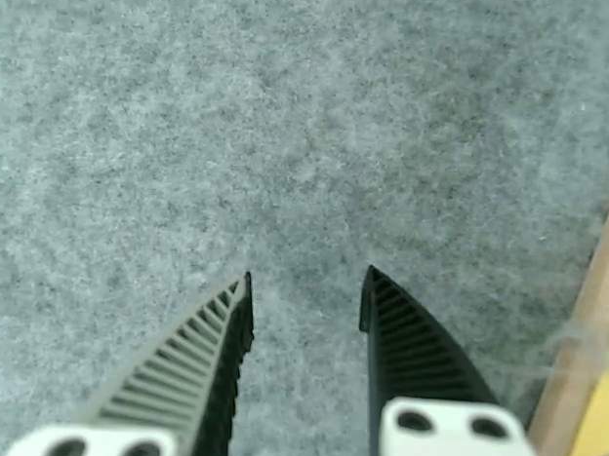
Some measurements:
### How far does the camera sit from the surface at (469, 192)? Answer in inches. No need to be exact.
The surface at (469, 192) sits about 6 inches away.

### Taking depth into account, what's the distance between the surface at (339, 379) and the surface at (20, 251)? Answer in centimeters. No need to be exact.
The distance is about 12 centimeters.

